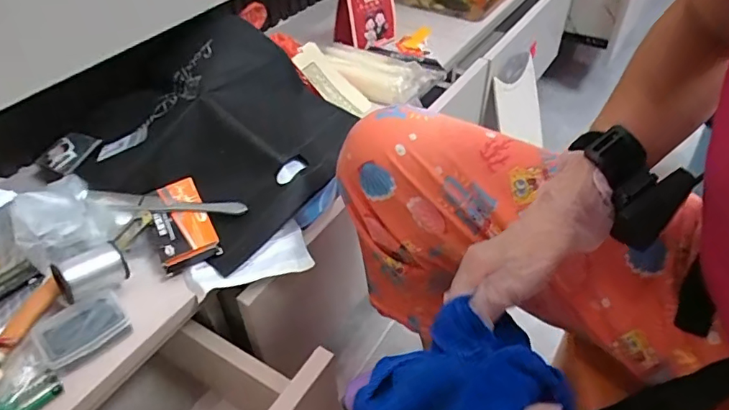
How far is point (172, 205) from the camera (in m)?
0.576
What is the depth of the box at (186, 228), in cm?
57.5
